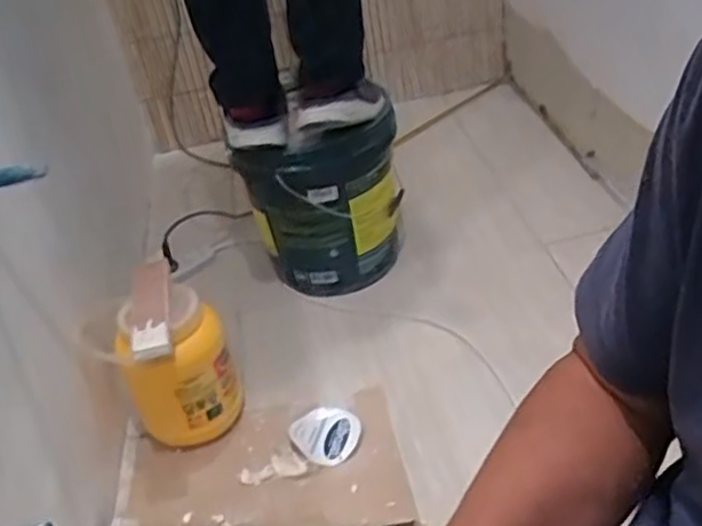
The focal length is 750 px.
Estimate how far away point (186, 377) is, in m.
1.045
